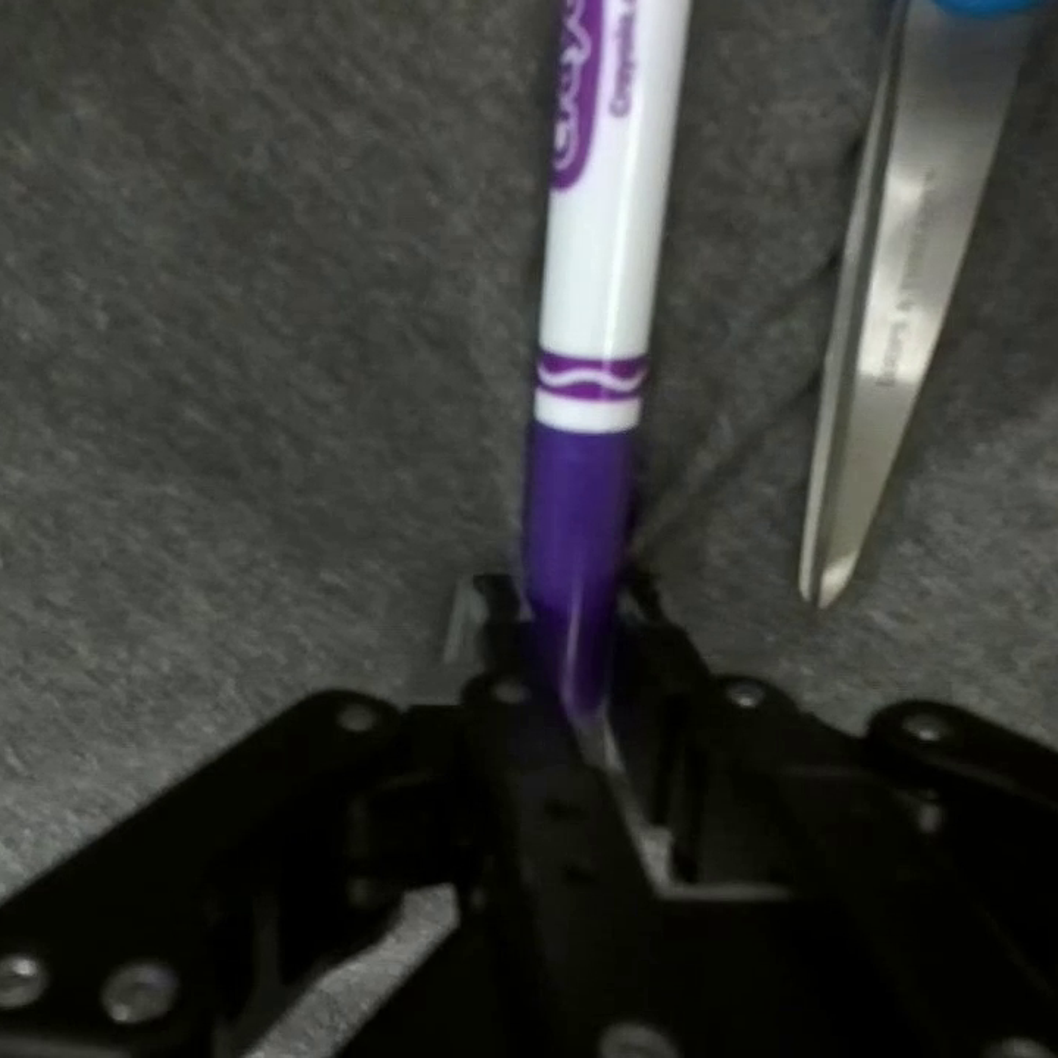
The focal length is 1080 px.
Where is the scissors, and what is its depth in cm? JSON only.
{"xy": [911, 181], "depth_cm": 14.3}
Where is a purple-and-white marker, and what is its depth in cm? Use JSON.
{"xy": [604, 225], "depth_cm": 13.5}
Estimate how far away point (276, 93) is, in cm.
14.2
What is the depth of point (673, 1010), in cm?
7.2
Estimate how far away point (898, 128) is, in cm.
14.0
